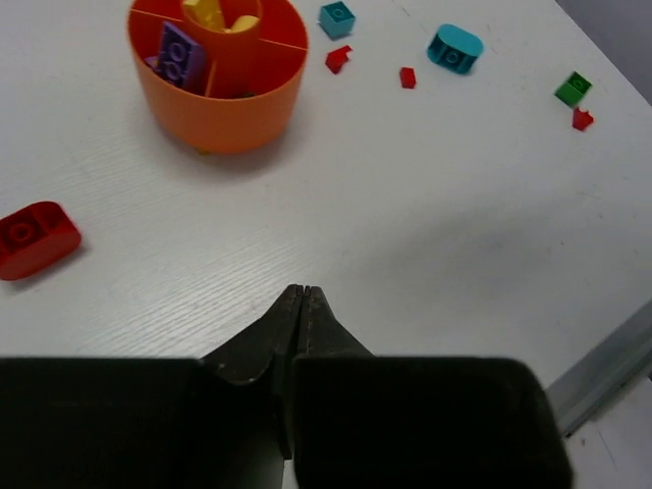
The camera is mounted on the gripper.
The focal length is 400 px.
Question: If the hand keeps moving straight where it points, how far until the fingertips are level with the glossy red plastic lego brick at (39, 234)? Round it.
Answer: I'd say 11 cm.

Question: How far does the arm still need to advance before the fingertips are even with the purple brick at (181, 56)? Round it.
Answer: Approx. 23 cm.

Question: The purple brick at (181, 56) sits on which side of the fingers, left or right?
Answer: I'm going with left.

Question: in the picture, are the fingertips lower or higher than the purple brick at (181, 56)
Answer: In the picture, the fingertips appear lower than the purple brick at (181, 56).

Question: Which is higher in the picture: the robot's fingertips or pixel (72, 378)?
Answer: In the picture, the robot's fingertips appear higher than pixel (72, 378).

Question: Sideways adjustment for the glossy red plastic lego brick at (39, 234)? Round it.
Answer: Should be 21 cm to the left.

